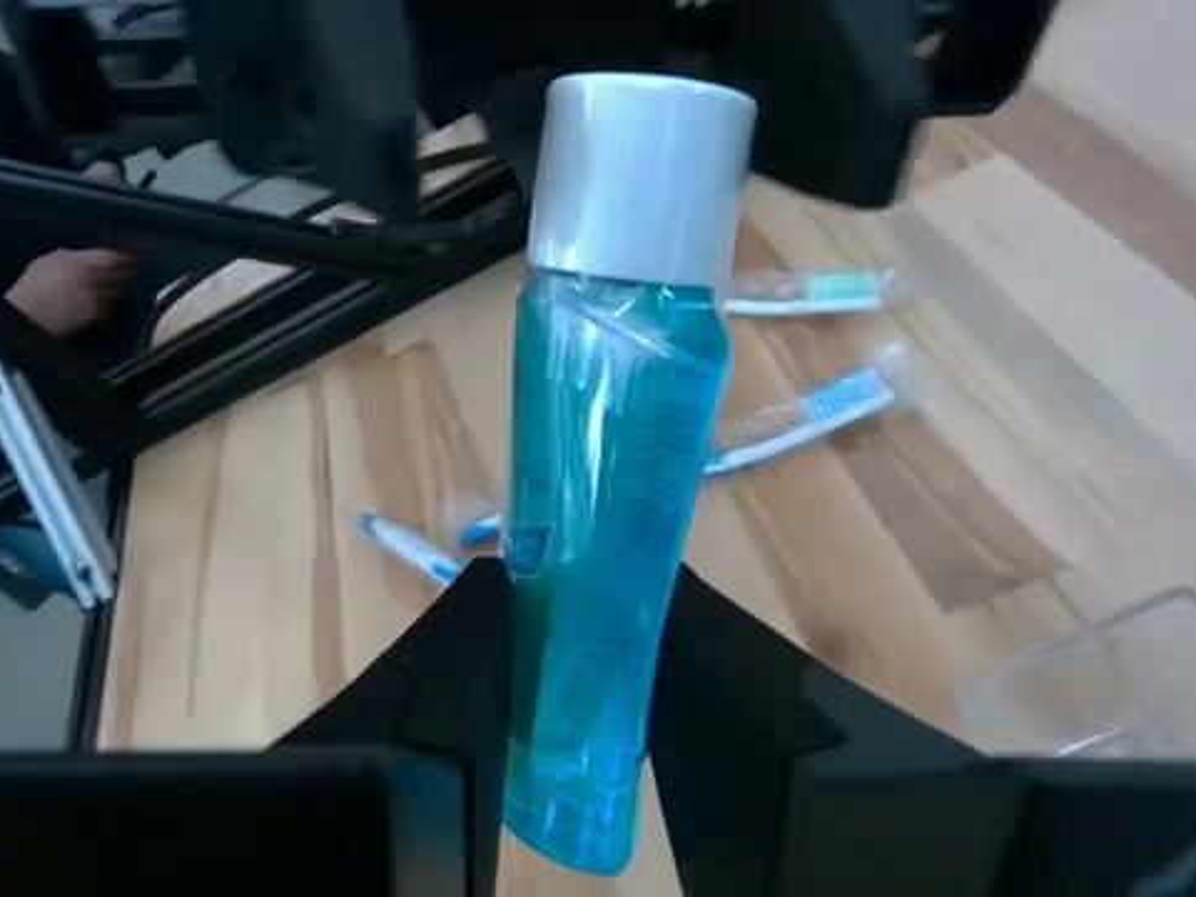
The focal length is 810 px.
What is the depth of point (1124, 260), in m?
0.303
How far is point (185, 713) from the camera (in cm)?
37.5
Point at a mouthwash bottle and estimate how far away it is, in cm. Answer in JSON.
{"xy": [626, 352], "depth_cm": 8.3}
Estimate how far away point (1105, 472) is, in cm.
26.3
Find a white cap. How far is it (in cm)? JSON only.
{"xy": [649, 133], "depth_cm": 7.9}
